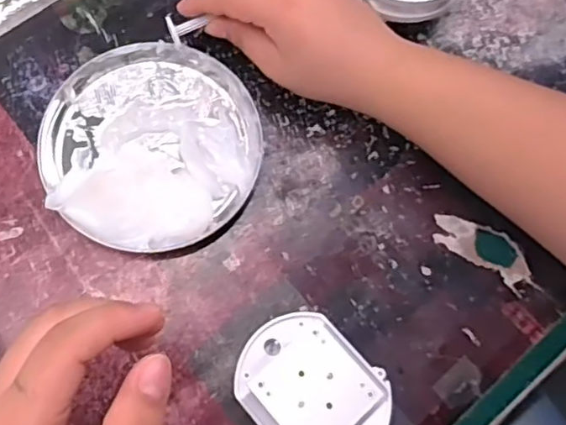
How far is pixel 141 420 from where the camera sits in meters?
0.210

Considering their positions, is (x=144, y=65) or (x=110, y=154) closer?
(x=110, y=154)

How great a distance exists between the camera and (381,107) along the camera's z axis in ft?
1.068

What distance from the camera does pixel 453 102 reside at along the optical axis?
12.31 inches

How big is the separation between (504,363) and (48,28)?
1.079 ft

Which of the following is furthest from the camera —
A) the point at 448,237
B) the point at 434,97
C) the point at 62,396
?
the point at 448,237

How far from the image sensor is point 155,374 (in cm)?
21.7

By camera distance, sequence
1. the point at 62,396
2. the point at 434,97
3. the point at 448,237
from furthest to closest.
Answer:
the point at 448,237 → the point at 434,97 → the point at 62,396

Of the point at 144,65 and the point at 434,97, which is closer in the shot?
the point at 434,97

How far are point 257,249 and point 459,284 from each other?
4.31 inches

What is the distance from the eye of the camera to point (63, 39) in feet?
1.174

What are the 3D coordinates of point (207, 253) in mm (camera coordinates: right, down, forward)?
(-43, 22, 331)

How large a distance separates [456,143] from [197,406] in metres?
0.190

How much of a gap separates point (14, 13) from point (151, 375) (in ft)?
0.892

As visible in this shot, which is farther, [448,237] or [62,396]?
[448,237]

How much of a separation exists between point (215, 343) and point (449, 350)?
0.396ft

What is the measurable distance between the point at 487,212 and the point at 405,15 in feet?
0.402

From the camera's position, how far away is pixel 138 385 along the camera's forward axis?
213mm

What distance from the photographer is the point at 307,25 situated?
12.10 inches

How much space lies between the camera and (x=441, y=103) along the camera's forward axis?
12.38 inches

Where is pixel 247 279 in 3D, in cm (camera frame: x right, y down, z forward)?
(-2.1, 3.6, 33.0)

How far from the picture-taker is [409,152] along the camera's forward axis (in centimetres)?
35.9

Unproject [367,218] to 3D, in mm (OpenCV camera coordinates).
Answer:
(45, 2, 348)
